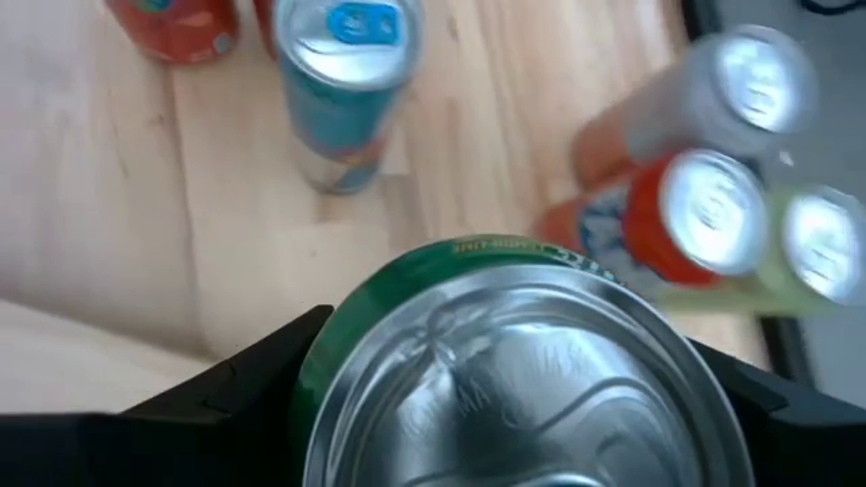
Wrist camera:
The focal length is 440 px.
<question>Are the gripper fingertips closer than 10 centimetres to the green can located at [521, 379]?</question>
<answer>Yes.</answer>
